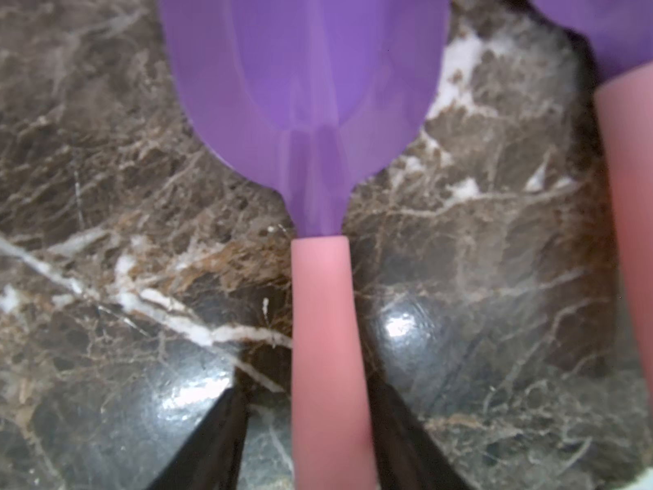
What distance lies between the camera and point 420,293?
0.10 metres

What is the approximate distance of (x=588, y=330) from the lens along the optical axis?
102 mm

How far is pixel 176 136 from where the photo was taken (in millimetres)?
83

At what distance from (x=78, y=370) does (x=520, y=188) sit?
16.1 centimetres

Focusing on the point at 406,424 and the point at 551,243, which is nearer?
the point at 406,424

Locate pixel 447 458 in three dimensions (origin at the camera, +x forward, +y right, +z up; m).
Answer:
(0.106, 0.045, -0.074)

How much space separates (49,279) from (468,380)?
0.487 ft

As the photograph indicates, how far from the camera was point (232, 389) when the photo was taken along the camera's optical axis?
3.48 inches

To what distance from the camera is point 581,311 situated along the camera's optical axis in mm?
100

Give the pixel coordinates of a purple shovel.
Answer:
(309, 84)

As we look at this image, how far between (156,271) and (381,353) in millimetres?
81

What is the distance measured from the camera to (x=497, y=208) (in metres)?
0.09

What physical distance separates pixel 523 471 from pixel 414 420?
0.07m

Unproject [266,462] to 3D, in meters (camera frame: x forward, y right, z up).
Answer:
(0.101, -0.023, -0.075)

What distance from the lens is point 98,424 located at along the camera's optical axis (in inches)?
3.72

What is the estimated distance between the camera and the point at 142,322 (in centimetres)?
9.0
